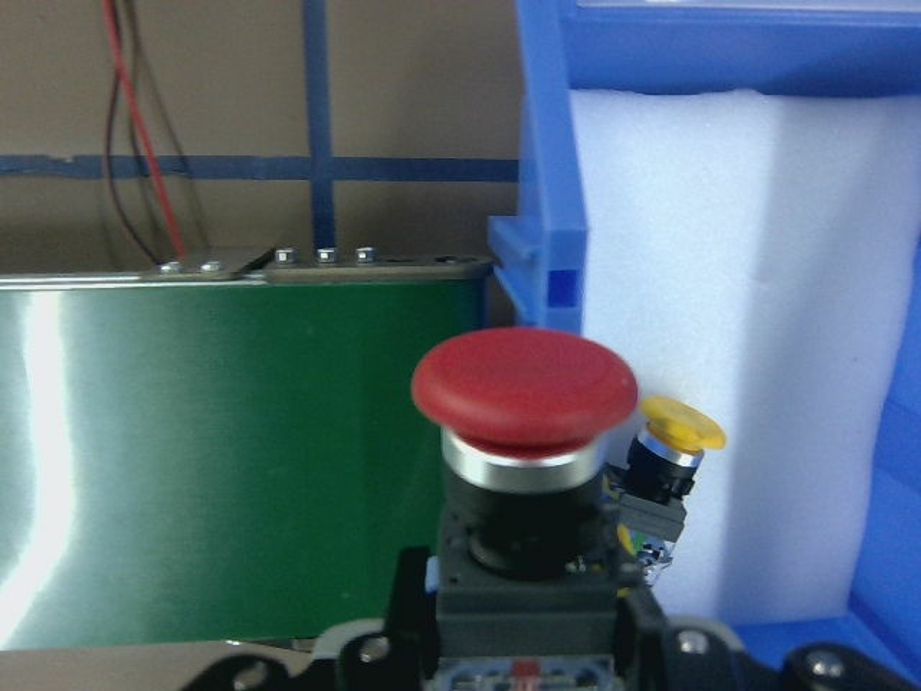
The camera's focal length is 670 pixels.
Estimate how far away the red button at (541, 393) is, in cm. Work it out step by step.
True size ≈ 4.5 cm
Opposite edges: (414, 379), (635, 404)
Size in the image = √((635 - 414)² + (404 - 379)²) = 222 px
Distance = focal length × true size / size in the image = 670 × 4.5 / 222 = 13.6 cm
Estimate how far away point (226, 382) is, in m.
0.25
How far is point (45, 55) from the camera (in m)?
0.28
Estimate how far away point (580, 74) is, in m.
0.26
